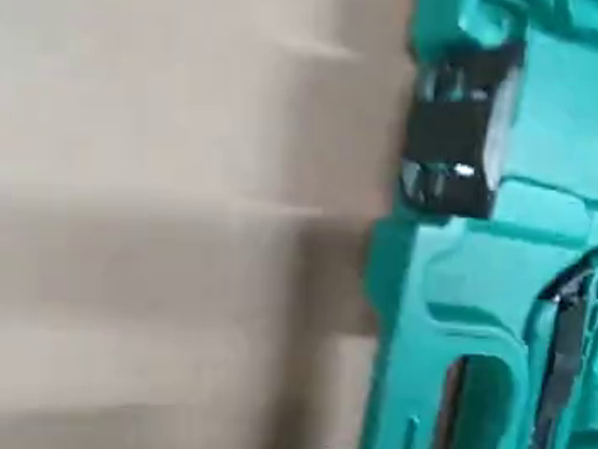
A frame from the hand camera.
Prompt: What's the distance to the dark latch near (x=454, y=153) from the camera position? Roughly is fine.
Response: About 175 millimeters

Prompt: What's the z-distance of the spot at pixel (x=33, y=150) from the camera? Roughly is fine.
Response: About 178 millimeters

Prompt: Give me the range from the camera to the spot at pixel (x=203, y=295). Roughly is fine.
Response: About 199 millimeters

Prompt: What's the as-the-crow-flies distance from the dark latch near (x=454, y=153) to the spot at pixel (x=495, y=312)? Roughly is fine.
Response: About 64 millimeters

